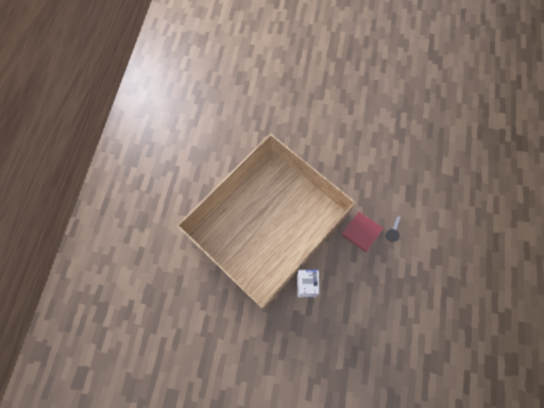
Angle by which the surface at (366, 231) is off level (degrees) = 0 deg
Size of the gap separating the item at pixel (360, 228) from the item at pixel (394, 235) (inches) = 0.4 in
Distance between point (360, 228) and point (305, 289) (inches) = 6.6 in
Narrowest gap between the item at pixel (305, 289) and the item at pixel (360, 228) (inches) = 3.5 in
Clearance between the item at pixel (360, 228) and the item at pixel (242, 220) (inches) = 0.5 in
